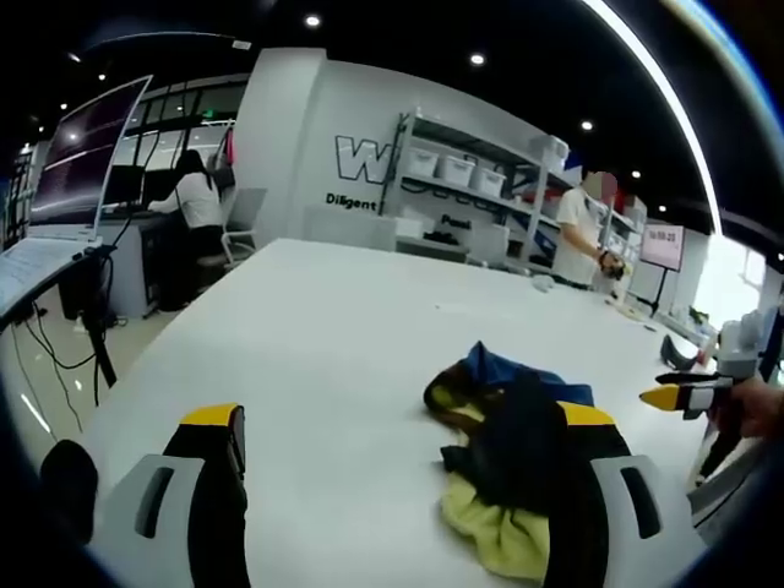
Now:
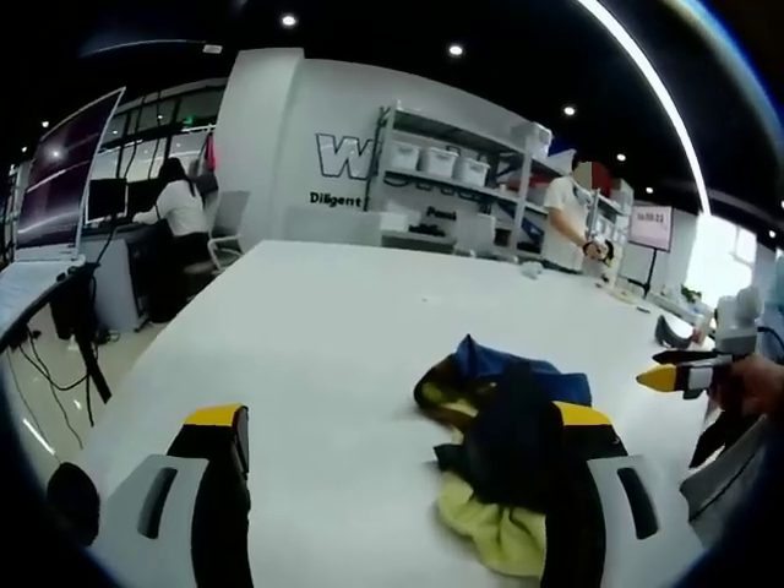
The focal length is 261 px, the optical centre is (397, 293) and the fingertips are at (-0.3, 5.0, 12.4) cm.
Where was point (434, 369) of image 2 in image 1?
[444, 373]
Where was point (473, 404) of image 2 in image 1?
[481, 410]
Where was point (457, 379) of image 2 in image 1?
[467, 383]
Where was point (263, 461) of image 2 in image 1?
[265, 455]
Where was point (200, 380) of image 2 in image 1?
[206, 372]
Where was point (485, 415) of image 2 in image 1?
[492, 420]
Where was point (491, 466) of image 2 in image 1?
[496, 468]
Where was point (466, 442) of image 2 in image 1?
[471, 445]
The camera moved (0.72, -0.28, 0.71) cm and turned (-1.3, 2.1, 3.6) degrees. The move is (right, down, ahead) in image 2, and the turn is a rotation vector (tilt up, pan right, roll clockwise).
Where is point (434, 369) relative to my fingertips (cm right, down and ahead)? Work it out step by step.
Same point in image 1: (444, 373)
Lens distortion: small
Without the rotation = (444, 373) rotated by (1.3, -2.1, -3.6) degrees = (439, 363)
Parallax in y = 363 − 369 = -6 px, too small to triangulate
Depth ≈ 23.8 cm
Right of the camera ≈ 3.4 cm
Down from the camera ≈ 7.2 cm
Offset = (right, down, depth) − fingertips = (3.4, 7.2, 23.8) − (-0.3, 5.0, 12.4) = (3.7, 2.2, 11.4) cm
Between the fingers? no
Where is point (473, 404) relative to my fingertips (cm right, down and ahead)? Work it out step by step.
Same point in image 1: (481, 410)
Lens distortion: too large to triangulate
Depth ≈ 25.1 cm
Right of the camera ≈ 8.0 cm
Down from the camera ≈ 11.8 cm
Offset = (right, down, depth) − fingertips = (8.0, 11.8, 25.1) − (-0.3, 5.0, 12.4) = (8.3, 6.8, 12.7) cm
Between the fingers? no
